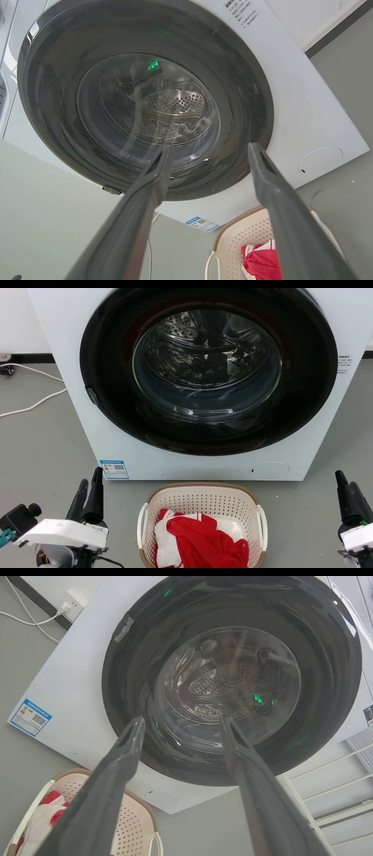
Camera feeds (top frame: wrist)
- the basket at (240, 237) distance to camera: 560 mm.
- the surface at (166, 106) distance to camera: 467 mm.
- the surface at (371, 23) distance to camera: 647 mm.
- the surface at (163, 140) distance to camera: 536 mm.
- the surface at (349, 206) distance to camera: 441 mm.
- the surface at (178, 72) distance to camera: 386 mm.
